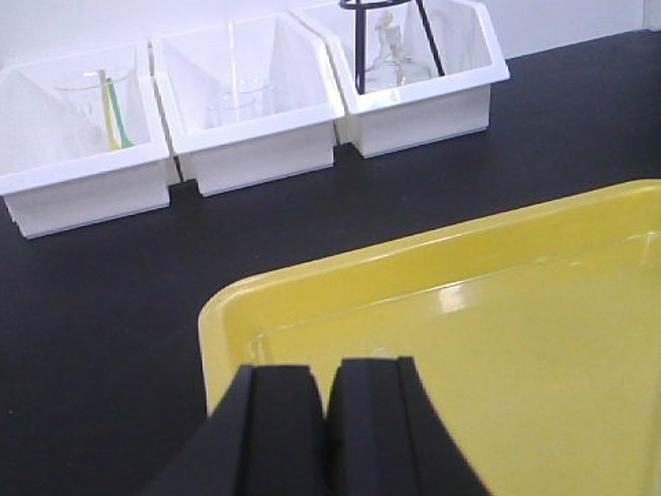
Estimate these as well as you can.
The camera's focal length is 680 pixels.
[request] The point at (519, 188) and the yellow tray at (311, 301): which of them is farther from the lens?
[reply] The point at (519, 188).
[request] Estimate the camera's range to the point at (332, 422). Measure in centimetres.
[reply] ~10.0 cm.
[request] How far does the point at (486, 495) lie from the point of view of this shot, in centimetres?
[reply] ~8.2 cm.
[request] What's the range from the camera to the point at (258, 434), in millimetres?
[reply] ~96 mm.
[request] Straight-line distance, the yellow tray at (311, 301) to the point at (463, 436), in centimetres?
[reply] ~13.4 cm.
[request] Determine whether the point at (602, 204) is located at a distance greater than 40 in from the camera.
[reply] No.
